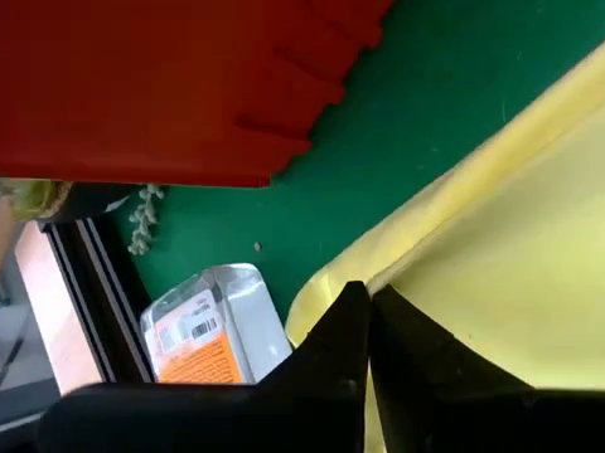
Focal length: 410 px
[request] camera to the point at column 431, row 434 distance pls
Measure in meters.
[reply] 0.055 meters.
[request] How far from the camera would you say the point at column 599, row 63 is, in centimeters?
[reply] 14.4 centimeters.
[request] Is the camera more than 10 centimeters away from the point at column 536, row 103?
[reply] Yes.
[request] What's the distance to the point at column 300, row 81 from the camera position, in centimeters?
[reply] 18.2 centimeters.
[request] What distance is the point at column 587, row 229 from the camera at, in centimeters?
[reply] 14.8 centimeters.
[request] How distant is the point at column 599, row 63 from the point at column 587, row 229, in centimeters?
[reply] 6.1 centimeters.
